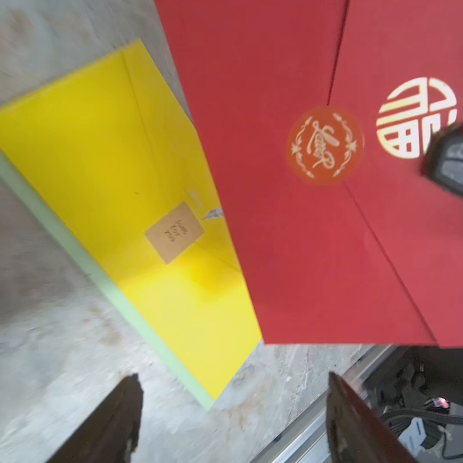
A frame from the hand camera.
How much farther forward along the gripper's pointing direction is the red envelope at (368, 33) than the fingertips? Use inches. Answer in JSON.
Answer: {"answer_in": 2.0}
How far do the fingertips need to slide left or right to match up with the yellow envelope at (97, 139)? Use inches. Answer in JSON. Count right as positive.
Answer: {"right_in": -3.4}
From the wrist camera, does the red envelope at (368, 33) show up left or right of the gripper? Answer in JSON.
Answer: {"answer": "right"}
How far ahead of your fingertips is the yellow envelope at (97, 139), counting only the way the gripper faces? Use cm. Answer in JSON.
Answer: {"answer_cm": 11.8}
